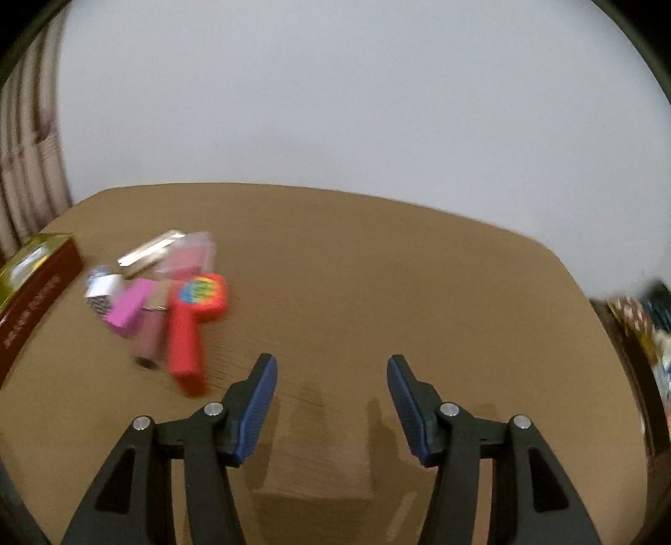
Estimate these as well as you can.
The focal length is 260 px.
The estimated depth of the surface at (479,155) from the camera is 0.30 m.
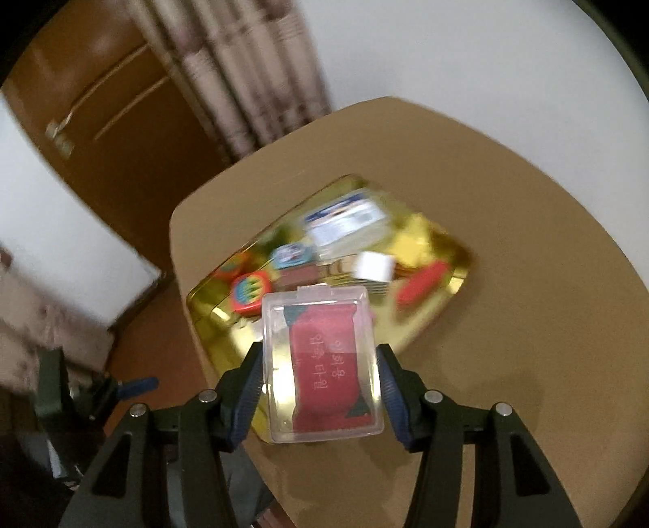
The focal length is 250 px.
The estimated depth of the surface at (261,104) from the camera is 0.67 m.
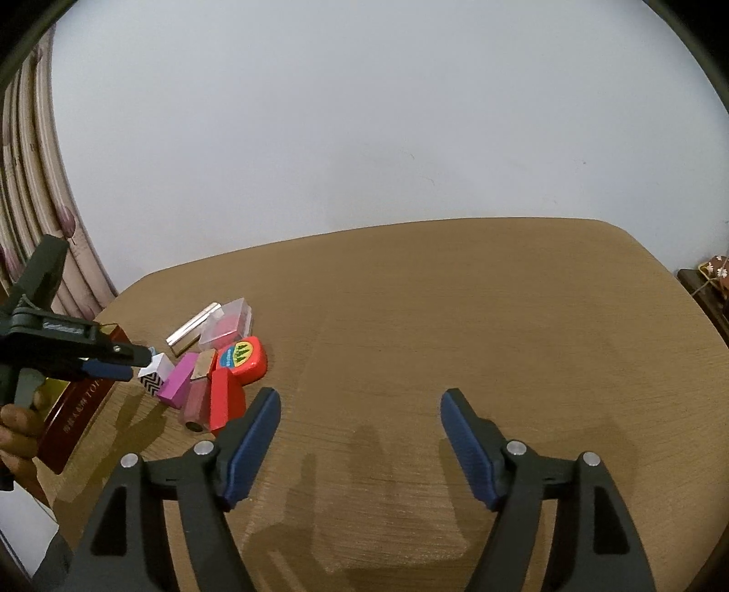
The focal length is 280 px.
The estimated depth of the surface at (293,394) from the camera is 0.18 m.
